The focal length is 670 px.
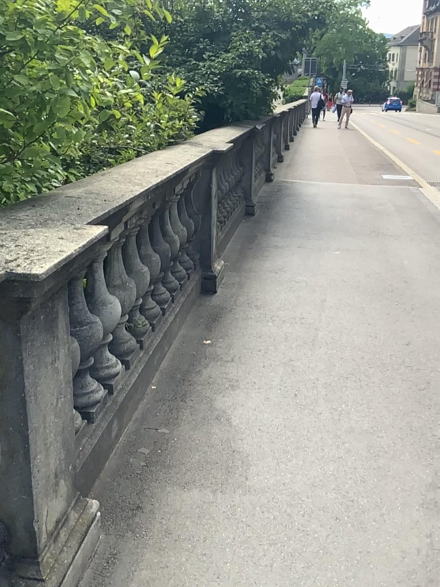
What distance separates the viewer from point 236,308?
4.35m

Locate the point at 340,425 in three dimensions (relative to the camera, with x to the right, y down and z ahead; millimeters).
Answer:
(529, 578, 3013)

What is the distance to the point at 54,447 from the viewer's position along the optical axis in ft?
6.26

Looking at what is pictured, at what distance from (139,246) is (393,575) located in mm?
1821

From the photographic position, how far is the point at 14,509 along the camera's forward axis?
1814 millimetres

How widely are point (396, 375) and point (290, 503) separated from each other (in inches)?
52.1

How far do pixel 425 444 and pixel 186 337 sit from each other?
1.50 m

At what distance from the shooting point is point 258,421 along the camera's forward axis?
9.84 feet

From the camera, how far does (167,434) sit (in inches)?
113

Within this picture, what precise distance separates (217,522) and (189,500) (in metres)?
0.15

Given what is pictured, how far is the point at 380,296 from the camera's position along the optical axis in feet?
15.3

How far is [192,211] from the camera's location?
4.46 meters

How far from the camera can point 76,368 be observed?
222 centimetres

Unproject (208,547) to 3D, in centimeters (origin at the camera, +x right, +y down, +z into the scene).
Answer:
(-4, 81, 220)

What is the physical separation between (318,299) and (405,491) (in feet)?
6.97

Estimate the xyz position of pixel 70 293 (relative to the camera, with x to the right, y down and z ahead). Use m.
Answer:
(-0.46, 0.00, 2.03)

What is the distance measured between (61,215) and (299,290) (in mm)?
2984

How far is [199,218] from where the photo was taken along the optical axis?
462cm
